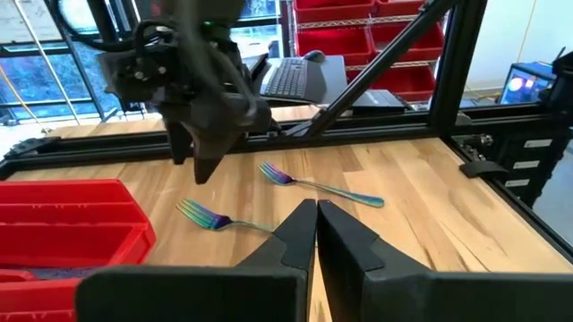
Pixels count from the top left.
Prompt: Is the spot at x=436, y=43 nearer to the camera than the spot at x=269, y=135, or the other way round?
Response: the spot at x=269, y=135

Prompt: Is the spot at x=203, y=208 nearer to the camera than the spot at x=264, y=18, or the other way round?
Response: the spot at x=203, y=208

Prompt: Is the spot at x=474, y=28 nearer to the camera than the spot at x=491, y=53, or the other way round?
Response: the spot at x=474, y=28

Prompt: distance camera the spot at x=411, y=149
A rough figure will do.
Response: around 47 cm

